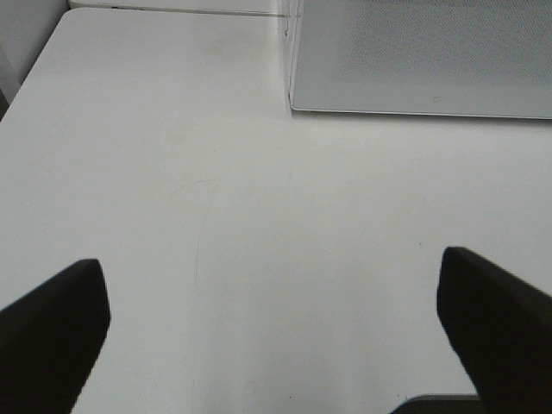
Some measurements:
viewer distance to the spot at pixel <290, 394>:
0.32 meters
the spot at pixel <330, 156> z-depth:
0.49 meters
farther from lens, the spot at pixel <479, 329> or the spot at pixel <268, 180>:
the spot at pixel <268, 180>
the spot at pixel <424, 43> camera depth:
0.47 meters
